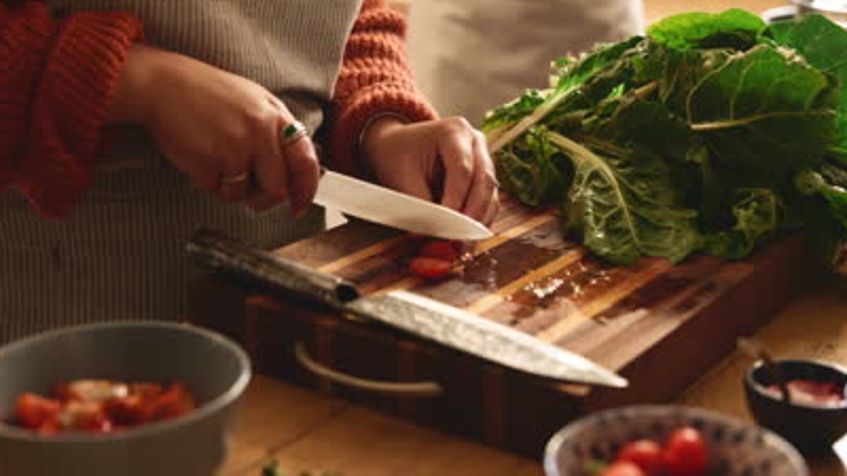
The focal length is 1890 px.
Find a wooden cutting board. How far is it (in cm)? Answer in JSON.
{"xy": [519, 297], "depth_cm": 138.3}
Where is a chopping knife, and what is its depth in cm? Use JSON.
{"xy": [401, 309], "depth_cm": 129.9}
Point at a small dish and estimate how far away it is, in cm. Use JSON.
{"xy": [799, 413], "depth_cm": 122.3}
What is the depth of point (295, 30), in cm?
155.8
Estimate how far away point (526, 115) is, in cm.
171.1
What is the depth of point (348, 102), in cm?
161.7
